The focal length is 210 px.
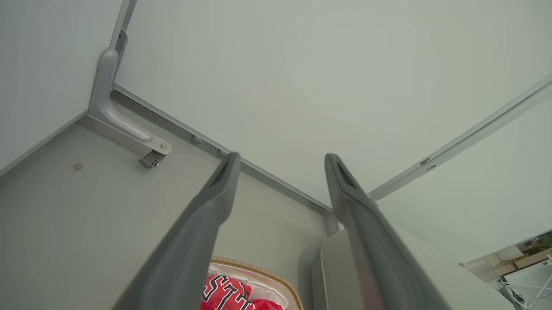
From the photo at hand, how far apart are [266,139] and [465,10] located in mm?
589

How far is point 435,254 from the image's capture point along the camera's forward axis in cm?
58.6

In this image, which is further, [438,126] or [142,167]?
[438,126]

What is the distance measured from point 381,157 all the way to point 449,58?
347 millimetres

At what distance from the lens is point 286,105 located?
615mm

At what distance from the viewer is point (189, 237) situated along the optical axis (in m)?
0.063

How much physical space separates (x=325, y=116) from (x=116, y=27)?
0.538 meters

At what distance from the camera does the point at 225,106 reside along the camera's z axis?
2.027ft

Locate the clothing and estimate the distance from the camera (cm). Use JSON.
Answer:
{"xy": [224, 293], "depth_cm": 34.6}

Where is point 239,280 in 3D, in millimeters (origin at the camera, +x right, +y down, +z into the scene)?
(-75, 280, 433)

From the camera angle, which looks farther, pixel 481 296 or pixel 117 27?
pixel 481 296

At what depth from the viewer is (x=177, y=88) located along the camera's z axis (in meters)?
0.584

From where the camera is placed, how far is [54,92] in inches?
13.19

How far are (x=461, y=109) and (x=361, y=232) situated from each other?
0.765 meters

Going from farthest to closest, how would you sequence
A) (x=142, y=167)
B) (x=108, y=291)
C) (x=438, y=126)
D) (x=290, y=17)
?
(x=438, y=126) > (x=142, y=167) > (x=290, y=17) > (x=108, y=291)

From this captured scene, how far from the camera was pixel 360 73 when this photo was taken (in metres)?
0.550

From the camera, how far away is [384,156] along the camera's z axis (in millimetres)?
728

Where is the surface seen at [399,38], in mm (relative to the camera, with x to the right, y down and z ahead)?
(295, -261, 492)
